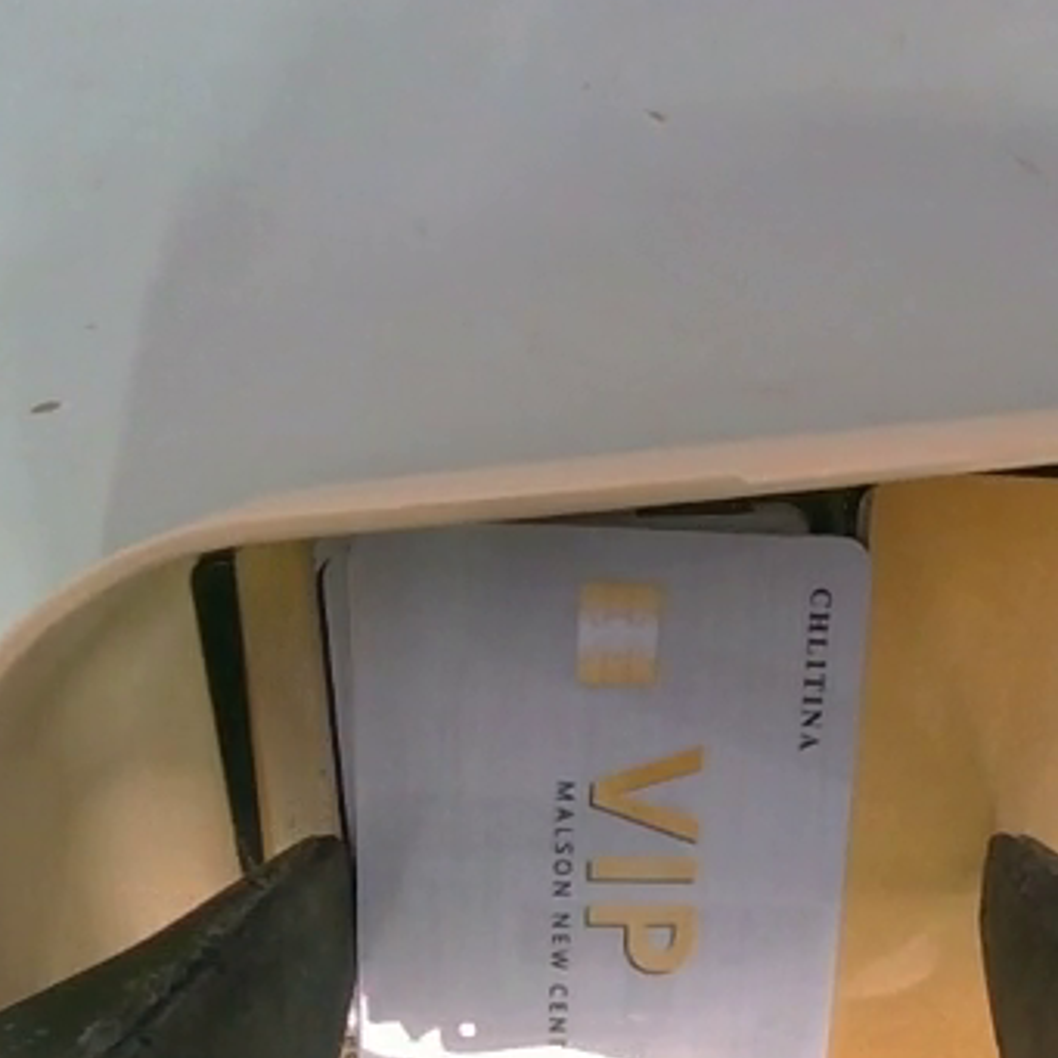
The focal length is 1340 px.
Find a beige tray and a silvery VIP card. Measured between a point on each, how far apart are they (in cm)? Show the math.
Beige tray: pixel (76, 845), depth ~ 14.6 cm
Silvery VIP card: pixel (603, 674), depth ~ 14.2 cm
Difference across the image ~ 6.1 cm
Depth difference = 14.6 - 14.2 = 0.4 cm
Straight-line distance = sqrt(difference across the image**2 + depth difference**2) = sqrt(6.1**2 + 0.4**2) = 6.1 cm
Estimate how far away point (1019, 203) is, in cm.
16.4
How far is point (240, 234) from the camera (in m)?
0.154
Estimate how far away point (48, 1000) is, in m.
0.099
